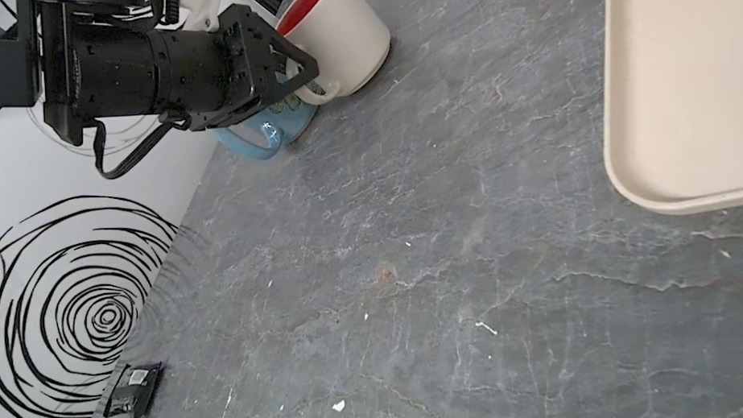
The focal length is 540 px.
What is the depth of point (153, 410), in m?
0.544
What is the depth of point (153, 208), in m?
0.807
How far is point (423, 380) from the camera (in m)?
0.299
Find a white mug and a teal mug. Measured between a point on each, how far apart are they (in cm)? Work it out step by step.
White mug: at (329, 21), depth ≈ 46.8 cm
Teal mug: at (291, 125), depth ≈ 56.9 cm
Gap in the image plane ≈ 9.1 cm
Depth gap = 56.9 − 46.8 = 10.1 cm
Distance = √(gap in the image plane² + depth gap²) = √(9.1² + 10.1²) = 13.6 cm
